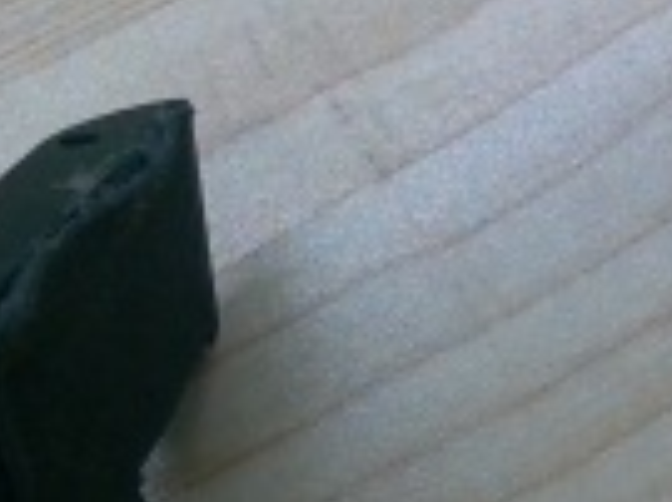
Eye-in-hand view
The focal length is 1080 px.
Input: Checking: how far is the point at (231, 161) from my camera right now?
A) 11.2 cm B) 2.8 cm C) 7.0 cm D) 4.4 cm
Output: A)
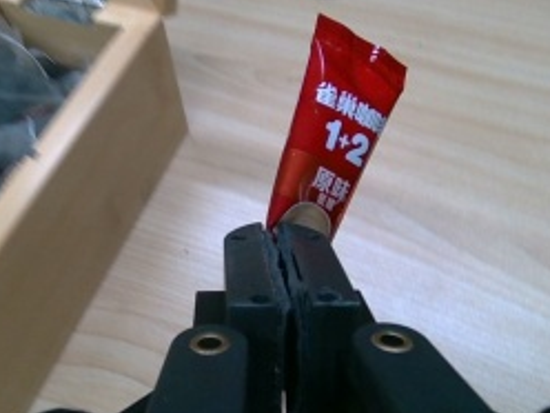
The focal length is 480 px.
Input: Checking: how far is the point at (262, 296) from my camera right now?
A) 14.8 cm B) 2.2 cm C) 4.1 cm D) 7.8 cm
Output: D)
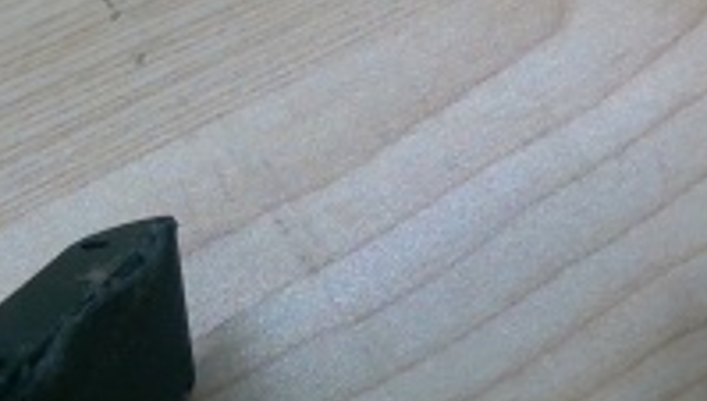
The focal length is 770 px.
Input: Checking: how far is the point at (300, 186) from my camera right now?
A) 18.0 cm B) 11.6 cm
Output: B)
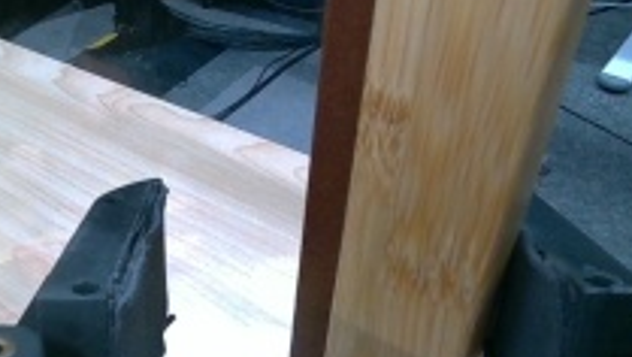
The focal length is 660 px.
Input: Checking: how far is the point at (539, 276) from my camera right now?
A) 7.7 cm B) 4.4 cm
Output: A)
